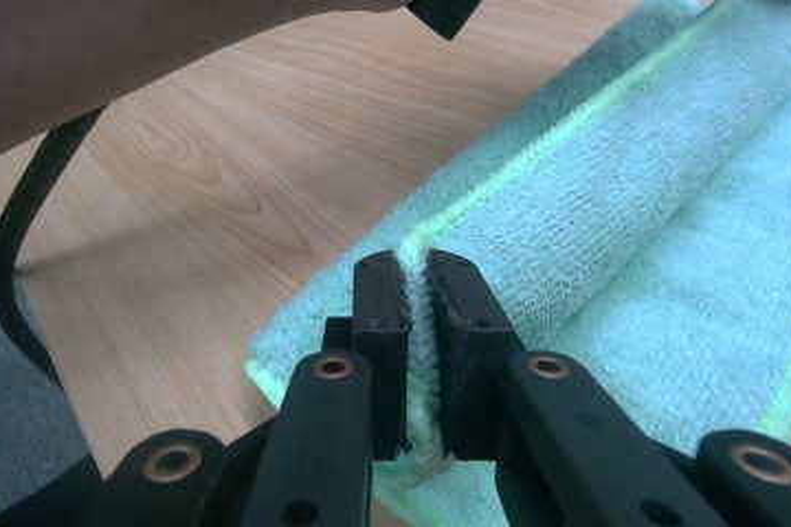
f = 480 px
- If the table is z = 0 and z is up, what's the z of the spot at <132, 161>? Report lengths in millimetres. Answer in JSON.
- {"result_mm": 0}
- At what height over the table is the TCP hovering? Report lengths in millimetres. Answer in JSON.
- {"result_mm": 42}
